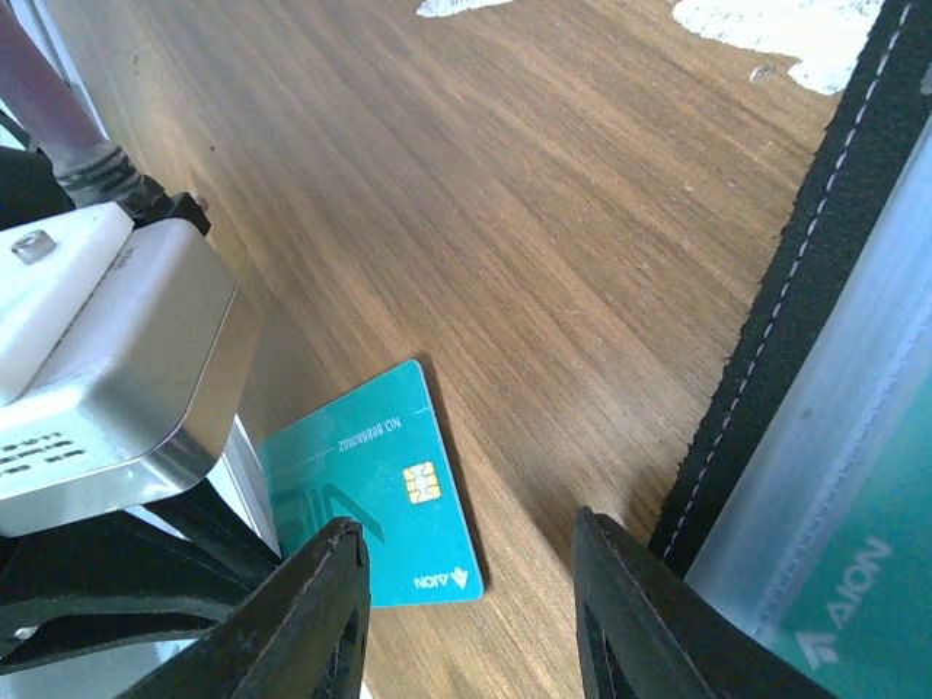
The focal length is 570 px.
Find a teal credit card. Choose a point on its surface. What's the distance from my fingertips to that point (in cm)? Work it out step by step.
Where the fingertips would meet: pixel (471, 547), depth ≈ 9.6 cm
Teal credit card: pixel (364, 459), depth ≈ 14.8 cm
Ahead = object depth - fingertip depth = 14.8 - 9.6 = 5.2 cm
Right of the fingertips ≈ -2.7 cm
Down from the fingertips ≈ -0.5 cm
Distance = √(ahead² + right² + down²) = √(5.2² + (-2.7)² + (-0.5)²) = 5.9 cm
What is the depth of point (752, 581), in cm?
7.5
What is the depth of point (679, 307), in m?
0.092
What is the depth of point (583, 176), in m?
0.104
